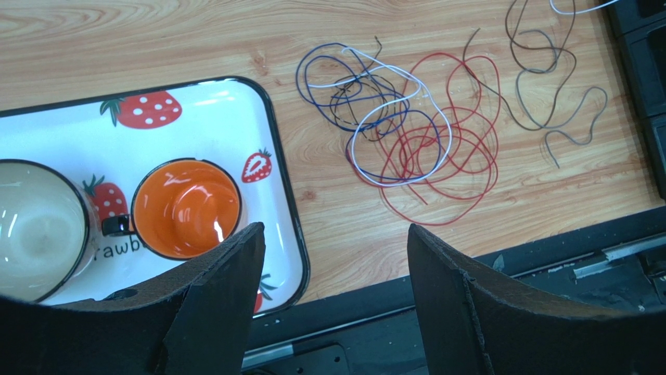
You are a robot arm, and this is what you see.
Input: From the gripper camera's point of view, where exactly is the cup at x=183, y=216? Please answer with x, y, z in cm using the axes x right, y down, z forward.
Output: (-15.9, 2.7, 34.9)
